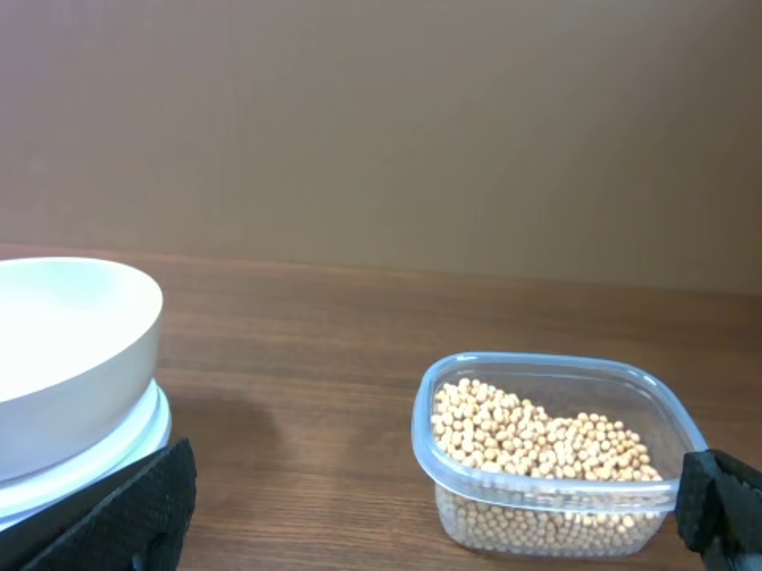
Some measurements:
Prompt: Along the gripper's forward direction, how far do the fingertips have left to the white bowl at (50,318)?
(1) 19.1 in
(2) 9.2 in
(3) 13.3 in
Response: 2

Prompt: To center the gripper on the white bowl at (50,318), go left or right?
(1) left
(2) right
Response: 1

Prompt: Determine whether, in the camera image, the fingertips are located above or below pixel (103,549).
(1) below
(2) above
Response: 2

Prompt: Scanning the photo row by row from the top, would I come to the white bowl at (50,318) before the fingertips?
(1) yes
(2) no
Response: 1

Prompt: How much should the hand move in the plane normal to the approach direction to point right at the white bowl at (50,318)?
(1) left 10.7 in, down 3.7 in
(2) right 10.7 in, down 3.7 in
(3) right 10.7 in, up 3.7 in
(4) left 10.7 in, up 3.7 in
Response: 1

